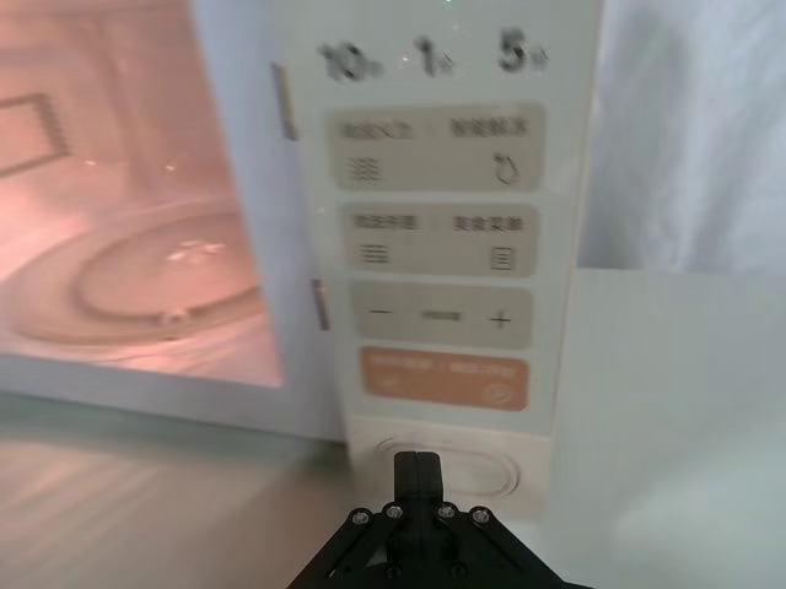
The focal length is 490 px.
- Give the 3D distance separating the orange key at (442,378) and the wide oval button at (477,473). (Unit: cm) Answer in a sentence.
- Measured in 3D, the distance from the orange key to the wide oval button is 4.9 cm.
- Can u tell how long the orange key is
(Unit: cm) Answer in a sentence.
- The length of the orange key is about 5.8 cm.
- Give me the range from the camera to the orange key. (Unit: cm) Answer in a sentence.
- The orange key lies at roughly 16.8 cm from the camera.
